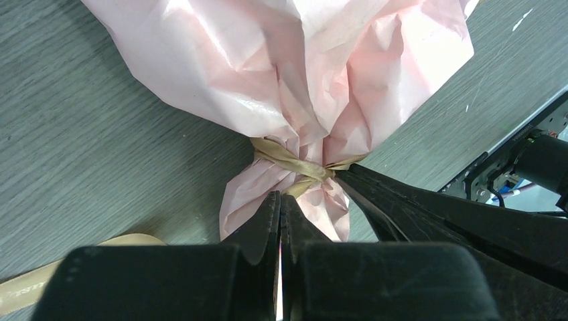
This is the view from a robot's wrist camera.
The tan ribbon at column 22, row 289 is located 15.9 cm from the end effector's fingertips.
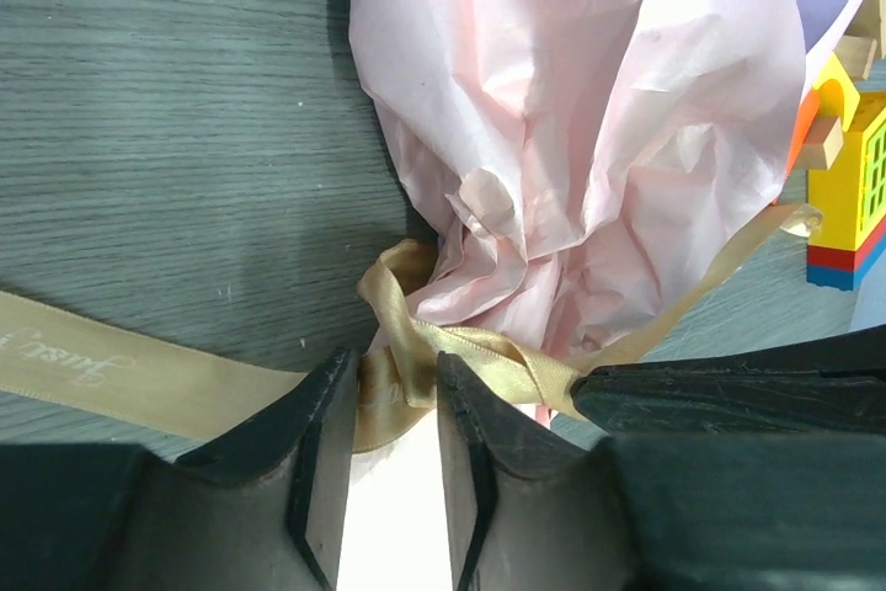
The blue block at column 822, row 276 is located 44.5 cm from the end effector's fingertips.
